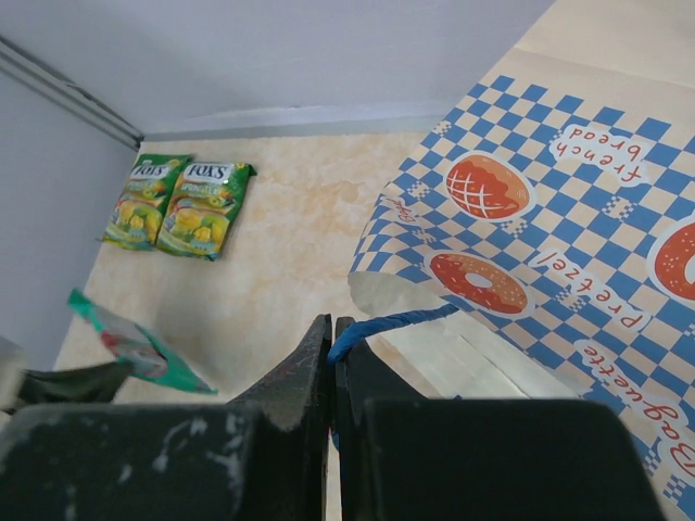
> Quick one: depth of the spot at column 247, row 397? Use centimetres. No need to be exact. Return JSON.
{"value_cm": 8}
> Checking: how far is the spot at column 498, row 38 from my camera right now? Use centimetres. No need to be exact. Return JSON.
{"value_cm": 39}
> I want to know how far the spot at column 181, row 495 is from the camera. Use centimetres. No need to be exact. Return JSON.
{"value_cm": 3}
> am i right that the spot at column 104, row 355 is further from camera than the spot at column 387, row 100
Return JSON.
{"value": true}
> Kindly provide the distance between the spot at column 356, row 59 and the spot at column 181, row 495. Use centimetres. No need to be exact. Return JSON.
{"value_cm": 50}
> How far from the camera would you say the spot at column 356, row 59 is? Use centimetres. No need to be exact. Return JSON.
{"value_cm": 47}
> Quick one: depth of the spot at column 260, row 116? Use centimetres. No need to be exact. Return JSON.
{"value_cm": 63}
